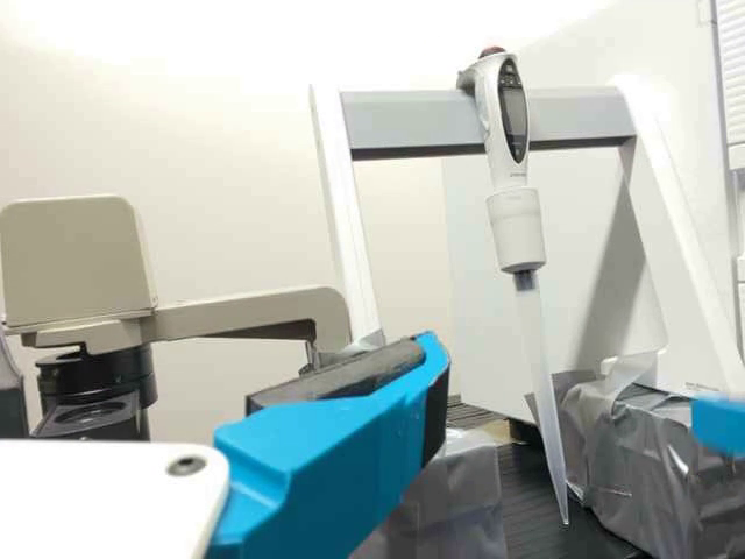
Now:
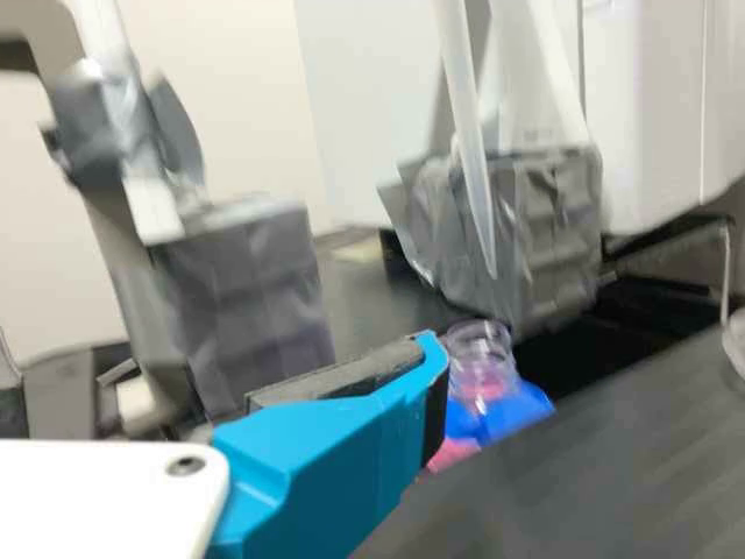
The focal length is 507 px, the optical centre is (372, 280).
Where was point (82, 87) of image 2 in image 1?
[348, 356]
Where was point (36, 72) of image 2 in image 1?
[311, 340]
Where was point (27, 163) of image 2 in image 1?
hidden
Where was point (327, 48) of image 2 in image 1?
[475, 257]
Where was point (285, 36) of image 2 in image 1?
[417, 217]
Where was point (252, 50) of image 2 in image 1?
[388, 228]
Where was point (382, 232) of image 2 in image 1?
[513, 421]
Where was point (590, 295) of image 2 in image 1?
out of view
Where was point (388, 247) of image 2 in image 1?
[519, 437]
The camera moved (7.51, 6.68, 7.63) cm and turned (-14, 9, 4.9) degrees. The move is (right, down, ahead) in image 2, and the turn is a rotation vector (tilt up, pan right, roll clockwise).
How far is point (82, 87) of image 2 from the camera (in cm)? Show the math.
In image 1: (348, 356)
Lens distortion: small
Corrected for the turn = (348, 356) rotated by (14, -9, -4.9) degrees = (268, 237)
Disparity in x = 268 - 82 = 186 px
Pixels from centre = 268 - 372 = -104 px
Depth = (focal length · move right - pixels from centre · move ahead) / disparity = (507 · 7.51 - (-104) · 7.63) / 186 = (3807.57 - (-793.52)) / 186 = 4601.09 / 186 = 24.7 cm
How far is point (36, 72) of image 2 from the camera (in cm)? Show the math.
In image 1: (311, 340)
Lens distortion: small
Corrected for the turn = (311, 340) rotated by (14, -9, -4.9) degrees = (228, 224)
Disparity in x = 228 - 36 = 192 px
Pixels from centre = 228 - 372 = -144 px
Depth = (focal length · move right - pixels from centre · move ahead) / disparity = (507 · 7.51 - (-144) · 7.63) / 192 = (3807.57 - (-1098.72)) / 192 = 4906.29 / 192 = 25.6 cm
